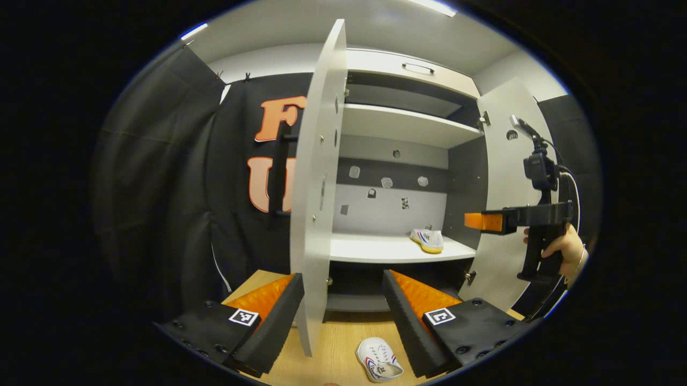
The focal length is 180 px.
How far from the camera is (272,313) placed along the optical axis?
0.07 metres

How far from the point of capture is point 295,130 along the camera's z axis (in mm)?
778

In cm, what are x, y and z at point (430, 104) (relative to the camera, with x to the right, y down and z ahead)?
(34.9, -40.9, 53.0)

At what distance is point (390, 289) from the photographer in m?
0.11

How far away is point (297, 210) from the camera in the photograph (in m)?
0.16

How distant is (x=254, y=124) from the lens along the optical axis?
77.3 centimetres

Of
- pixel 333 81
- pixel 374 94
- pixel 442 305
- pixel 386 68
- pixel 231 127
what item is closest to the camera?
pixel 442 305

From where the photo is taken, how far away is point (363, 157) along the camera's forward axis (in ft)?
2.15

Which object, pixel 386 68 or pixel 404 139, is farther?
pixel 404 139

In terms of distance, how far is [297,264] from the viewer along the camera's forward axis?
160 mm

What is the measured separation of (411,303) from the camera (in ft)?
0.27

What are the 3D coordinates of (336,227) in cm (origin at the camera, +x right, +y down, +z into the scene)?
(-2.9, 15.1, 69.0)

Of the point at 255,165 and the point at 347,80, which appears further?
the point at 255,165

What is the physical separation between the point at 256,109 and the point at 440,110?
3.086 feet

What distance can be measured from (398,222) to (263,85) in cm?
115.0

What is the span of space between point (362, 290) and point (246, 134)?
989 mm

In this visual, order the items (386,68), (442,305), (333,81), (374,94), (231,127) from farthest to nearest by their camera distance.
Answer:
1. (231,127)
2. (374,94)
3. (386,68)
4. (333,81)
5. (442,305)

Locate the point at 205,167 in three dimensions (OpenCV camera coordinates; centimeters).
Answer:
(-73.6, -16.7, 68.7)

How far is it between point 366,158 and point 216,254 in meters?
0.96

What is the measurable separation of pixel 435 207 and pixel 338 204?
1.390 feet

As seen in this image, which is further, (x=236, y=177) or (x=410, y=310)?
(x=236, y=177)

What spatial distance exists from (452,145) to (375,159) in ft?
1.08

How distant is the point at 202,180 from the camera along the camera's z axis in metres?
0.67
